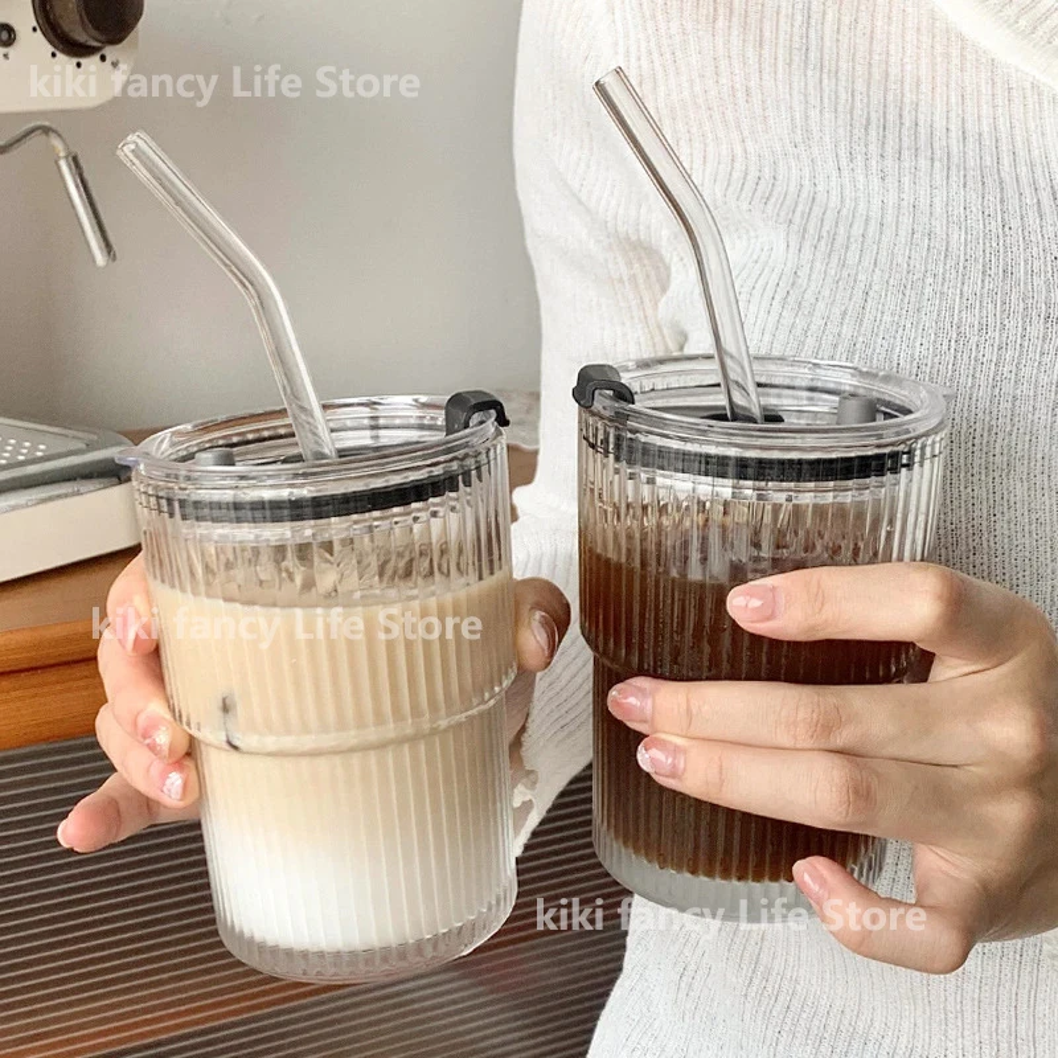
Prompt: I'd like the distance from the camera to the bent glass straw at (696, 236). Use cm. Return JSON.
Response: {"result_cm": 45.0}

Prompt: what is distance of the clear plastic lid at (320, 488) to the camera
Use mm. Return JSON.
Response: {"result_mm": 407}

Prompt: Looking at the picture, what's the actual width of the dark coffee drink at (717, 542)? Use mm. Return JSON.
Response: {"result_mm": 85}

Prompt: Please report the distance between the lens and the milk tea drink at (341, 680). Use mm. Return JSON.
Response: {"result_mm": 426}

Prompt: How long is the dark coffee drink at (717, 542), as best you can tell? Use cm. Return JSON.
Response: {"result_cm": 13.5}

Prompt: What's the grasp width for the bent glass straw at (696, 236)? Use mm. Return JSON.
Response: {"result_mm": 7}

